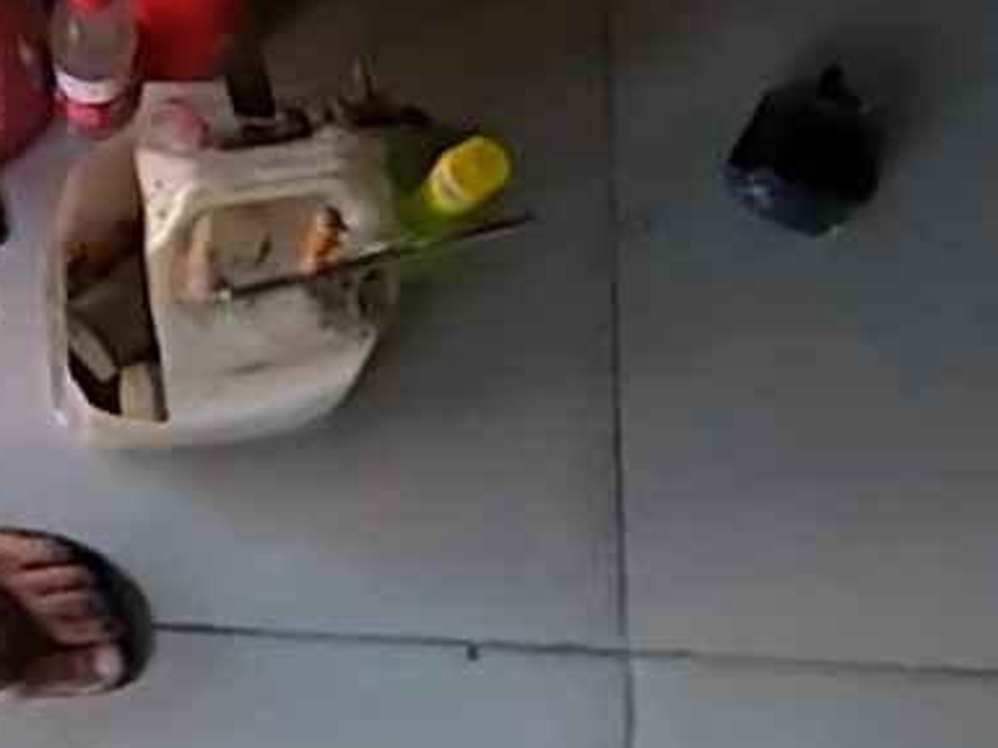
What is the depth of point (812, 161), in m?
1.316
